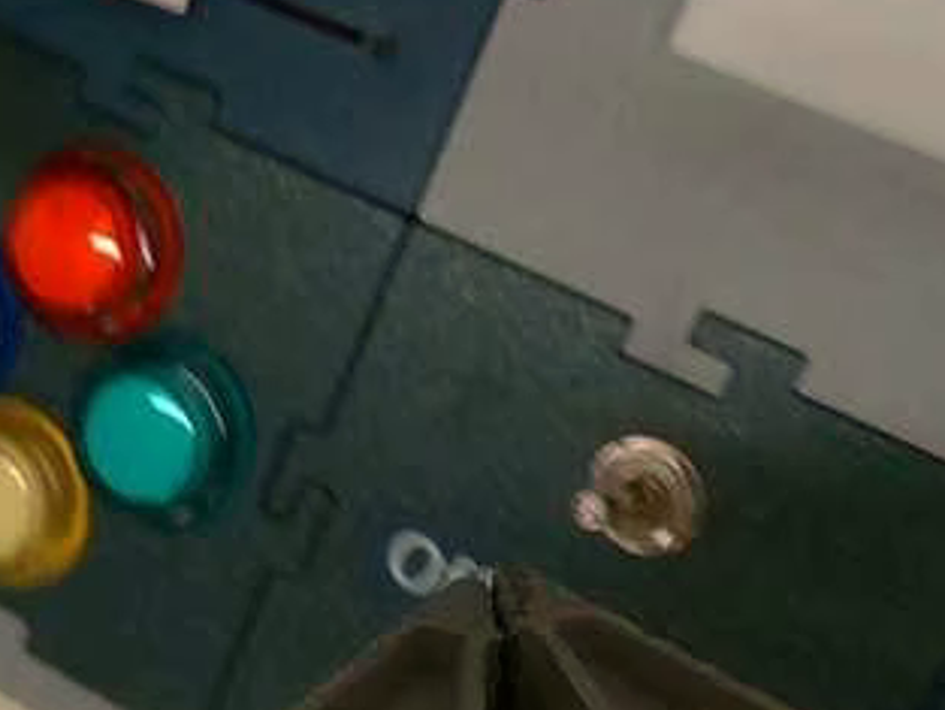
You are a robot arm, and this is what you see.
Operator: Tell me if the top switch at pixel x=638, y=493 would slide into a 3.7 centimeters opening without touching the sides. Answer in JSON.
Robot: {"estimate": true}
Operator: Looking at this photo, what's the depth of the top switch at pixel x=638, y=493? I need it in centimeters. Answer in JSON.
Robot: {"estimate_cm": 19.6}
